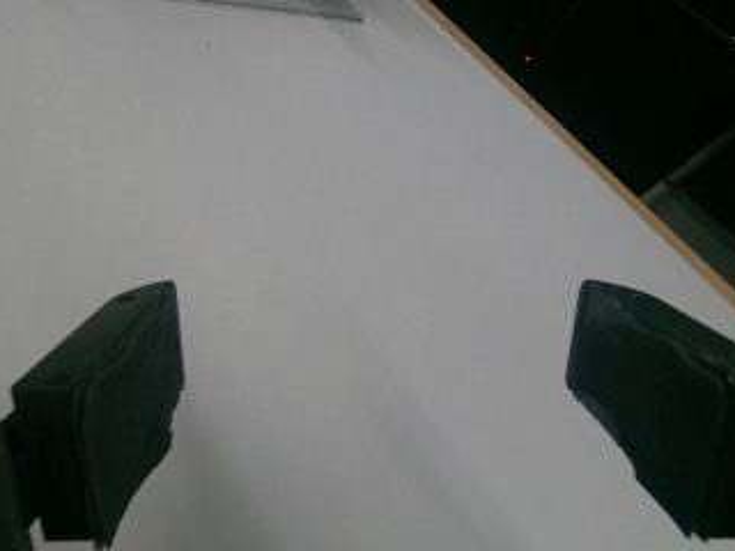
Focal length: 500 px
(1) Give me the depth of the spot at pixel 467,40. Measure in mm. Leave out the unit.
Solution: 546
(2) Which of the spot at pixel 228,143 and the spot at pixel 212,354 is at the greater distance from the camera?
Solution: spot at pixel 228,143
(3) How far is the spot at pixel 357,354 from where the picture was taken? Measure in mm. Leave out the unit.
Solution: 183
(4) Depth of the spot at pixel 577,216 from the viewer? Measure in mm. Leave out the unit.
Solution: 350
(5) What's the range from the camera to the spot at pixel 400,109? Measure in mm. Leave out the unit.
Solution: 324
